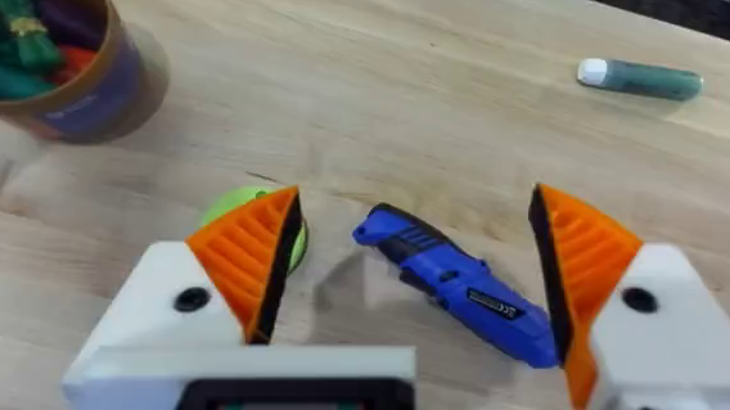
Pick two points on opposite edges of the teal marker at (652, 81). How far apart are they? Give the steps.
Real size: about 13.4 cm
Endpoints: (578, 70), (700, 88)
Size in the image = sqrt((700 - 578)^2 + (88 - 70)^2) = 123 px
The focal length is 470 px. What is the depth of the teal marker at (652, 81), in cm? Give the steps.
Depth = focal length * real size / size in the image = 470 * 13.4 / 123 = 51.2 cm
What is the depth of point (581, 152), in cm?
49.5
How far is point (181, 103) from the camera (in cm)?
45.8
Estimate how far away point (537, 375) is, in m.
0.418
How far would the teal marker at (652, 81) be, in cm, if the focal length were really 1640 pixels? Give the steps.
Depth = focal length * real size / size in the image = 1640 * 13.4 / 123 = 178.7 cm
